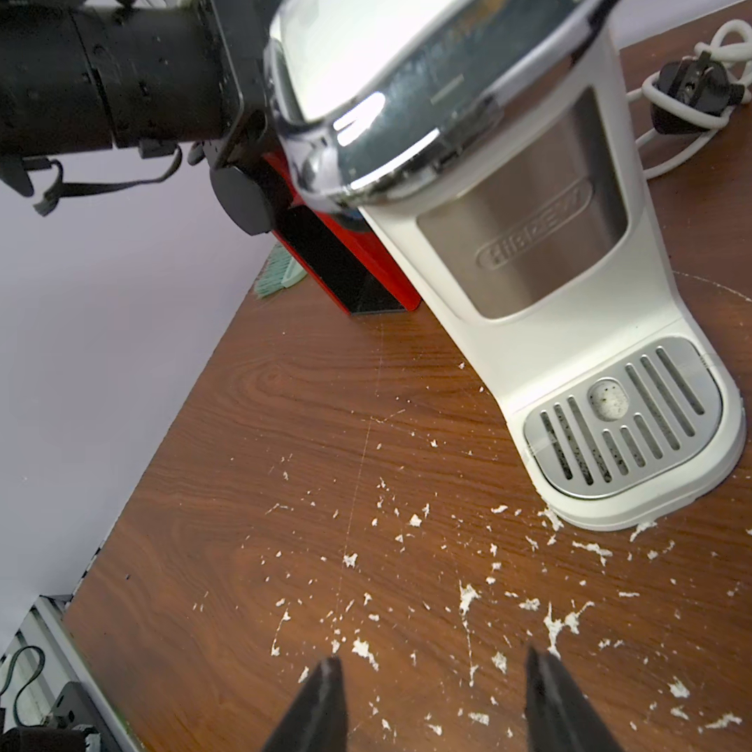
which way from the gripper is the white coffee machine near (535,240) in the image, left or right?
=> right
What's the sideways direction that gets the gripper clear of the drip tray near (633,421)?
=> left
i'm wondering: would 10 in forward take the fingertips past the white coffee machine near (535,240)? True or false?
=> true
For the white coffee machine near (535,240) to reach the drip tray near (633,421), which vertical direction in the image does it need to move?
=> down
